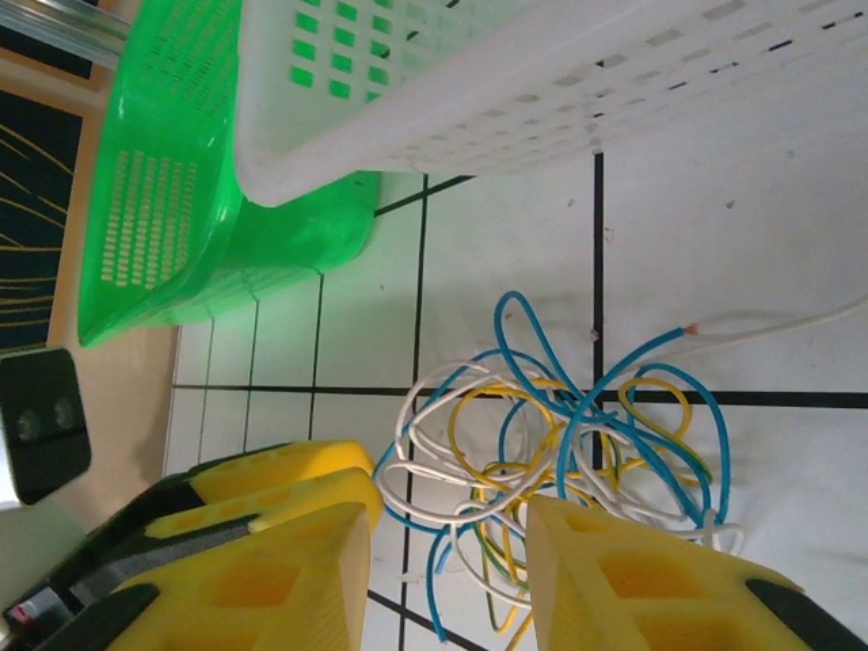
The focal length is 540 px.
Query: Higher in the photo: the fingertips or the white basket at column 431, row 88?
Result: The white basket at column 431, row 88.
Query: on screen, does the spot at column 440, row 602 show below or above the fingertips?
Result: Below.
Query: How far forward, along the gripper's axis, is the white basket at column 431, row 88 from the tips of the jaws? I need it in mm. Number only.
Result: 40
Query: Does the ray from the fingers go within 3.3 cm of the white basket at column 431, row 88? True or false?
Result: False.
